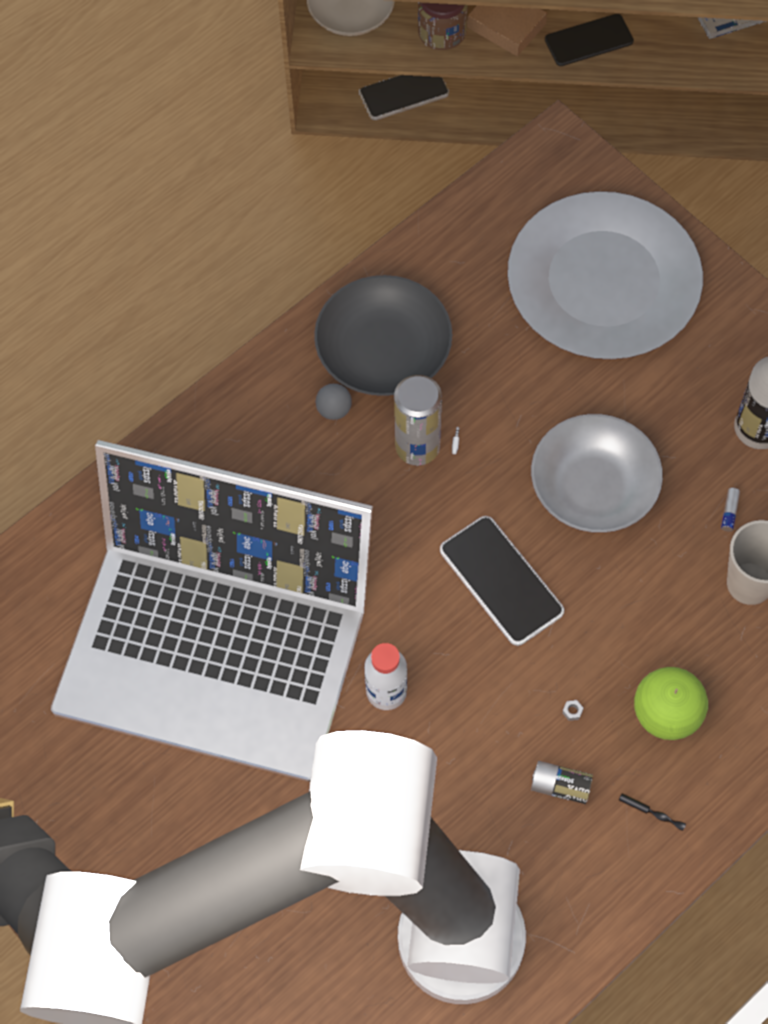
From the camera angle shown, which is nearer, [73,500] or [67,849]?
[67,849]

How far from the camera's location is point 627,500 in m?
2.131

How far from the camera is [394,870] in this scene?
1.439 meters

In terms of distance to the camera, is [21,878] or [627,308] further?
[627,308]

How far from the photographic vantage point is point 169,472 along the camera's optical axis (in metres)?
1.963

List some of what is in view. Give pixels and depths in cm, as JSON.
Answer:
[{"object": "phone", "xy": [501, 580], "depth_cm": 208.9}]

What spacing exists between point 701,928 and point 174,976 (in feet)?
3.345

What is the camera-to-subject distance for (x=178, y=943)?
148.9 cm

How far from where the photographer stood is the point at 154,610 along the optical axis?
6.810ft

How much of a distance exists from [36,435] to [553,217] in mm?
1097

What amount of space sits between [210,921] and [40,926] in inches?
5.79

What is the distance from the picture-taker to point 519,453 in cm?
216.4

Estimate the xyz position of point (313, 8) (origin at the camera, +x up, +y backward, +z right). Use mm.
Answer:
(850, -3088, -119)

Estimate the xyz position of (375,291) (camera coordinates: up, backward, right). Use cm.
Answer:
(27.0, -223.7, -1.0)

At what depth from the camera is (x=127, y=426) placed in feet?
9.894

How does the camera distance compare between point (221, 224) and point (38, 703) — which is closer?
point (38, 703)

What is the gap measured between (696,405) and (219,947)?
84.3 centimetres

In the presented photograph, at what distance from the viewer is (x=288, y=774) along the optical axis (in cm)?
199.7
